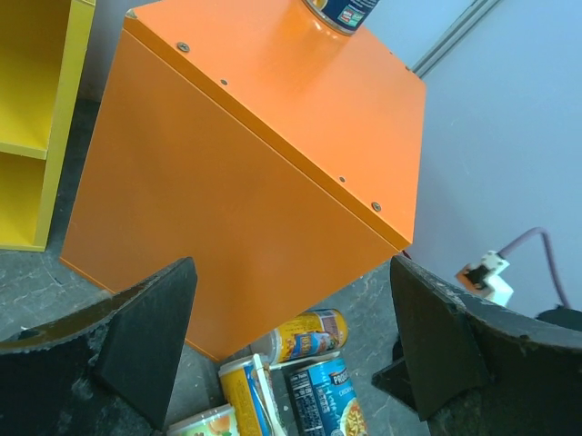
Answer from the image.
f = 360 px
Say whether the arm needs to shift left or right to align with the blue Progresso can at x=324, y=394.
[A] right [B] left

A

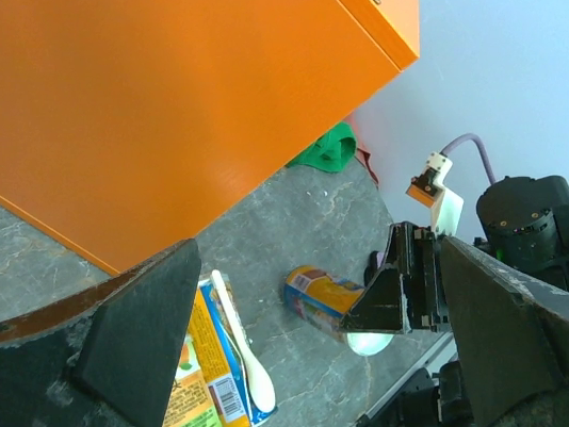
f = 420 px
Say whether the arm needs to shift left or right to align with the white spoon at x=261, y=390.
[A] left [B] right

A

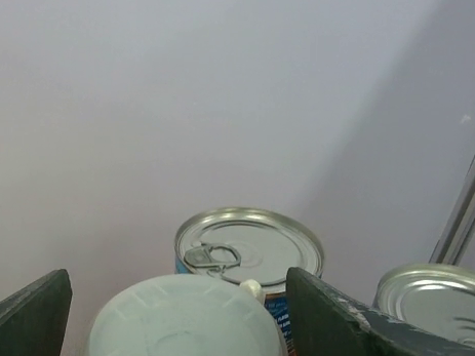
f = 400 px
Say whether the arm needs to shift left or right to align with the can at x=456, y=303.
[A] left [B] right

B

